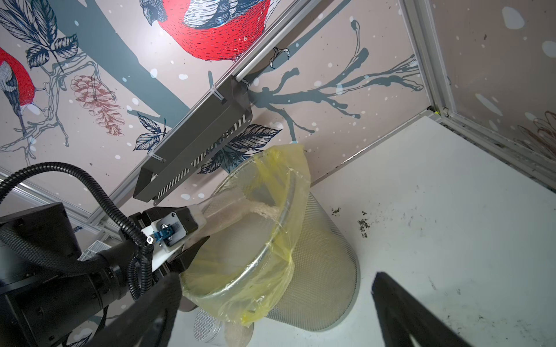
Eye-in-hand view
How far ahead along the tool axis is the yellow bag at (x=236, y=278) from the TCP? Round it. 9 cm.
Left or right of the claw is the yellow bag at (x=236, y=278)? Left.
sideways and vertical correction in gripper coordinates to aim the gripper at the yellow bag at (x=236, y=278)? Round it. Left 5 cm, then down 12 cm.
